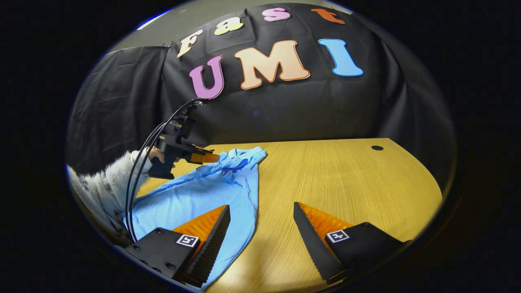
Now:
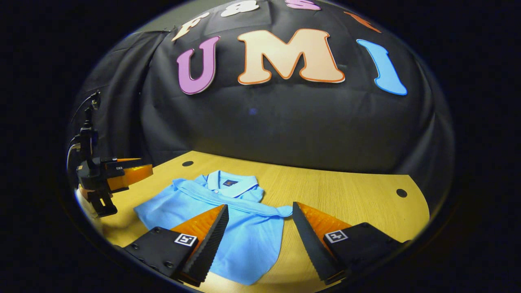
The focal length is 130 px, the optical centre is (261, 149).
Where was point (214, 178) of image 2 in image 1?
[233, 152]
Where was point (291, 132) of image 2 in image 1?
[281, 117]
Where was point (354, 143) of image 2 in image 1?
[328, 117]
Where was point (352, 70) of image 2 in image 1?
[315, 66]
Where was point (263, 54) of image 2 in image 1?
[254, 67]
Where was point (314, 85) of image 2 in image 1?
[290, 83]
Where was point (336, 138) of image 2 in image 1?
[313, 116]
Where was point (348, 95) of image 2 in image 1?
[314, 85]
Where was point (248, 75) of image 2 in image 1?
[247, 82]
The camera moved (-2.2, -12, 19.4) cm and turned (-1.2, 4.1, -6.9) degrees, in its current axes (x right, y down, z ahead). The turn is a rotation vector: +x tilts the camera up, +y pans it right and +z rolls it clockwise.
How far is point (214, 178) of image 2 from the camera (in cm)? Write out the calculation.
Match in image 1: (233, 152)
Lens distortion: too large to triangulate
Estimated depth ≈ 39.2 cm
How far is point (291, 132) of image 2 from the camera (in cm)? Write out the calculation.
Match in image 1: (281, 117)
Lens distortion: too large to triangulate
Estimated depth ≈ 42.1 cm
